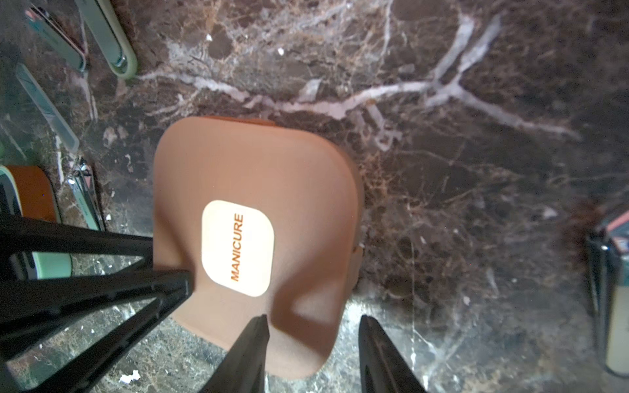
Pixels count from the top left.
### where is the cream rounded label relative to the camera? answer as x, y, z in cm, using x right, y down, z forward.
(-3.4, 1.1, 10.1)

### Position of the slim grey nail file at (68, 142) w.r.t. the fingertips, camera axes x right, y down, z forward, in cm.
(-19.9, -9.6, 8.4)

